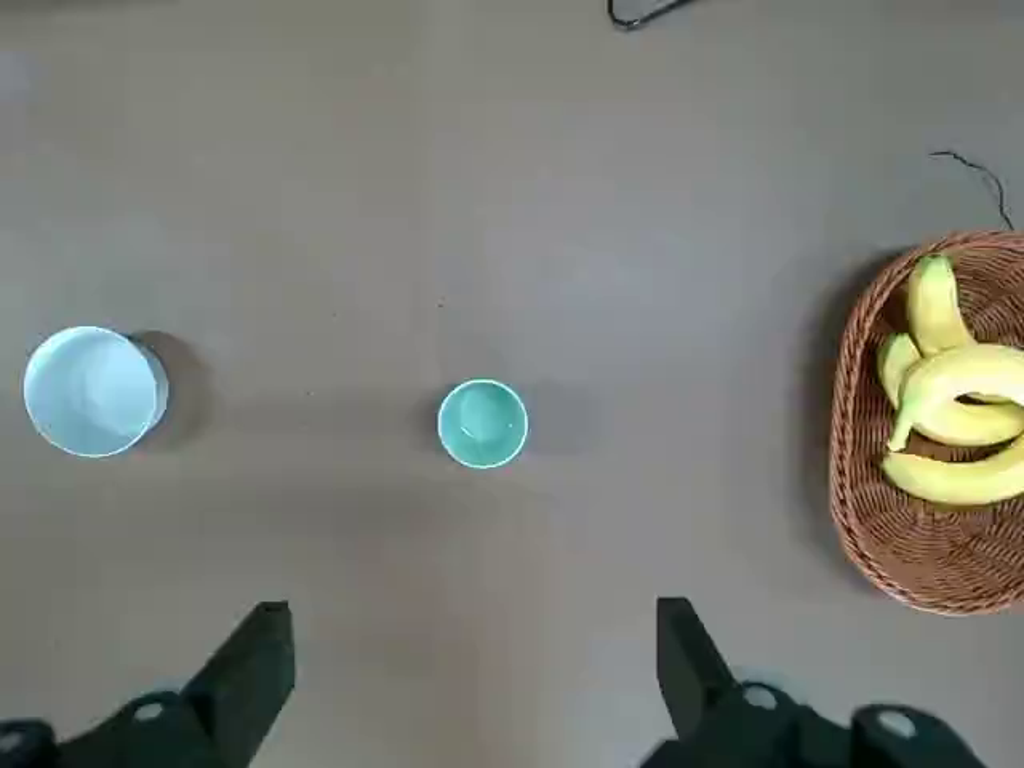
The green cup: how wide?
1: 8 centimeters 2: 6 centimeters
1
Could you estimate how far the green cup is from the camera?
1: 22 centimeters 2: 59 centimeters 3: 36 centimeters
2
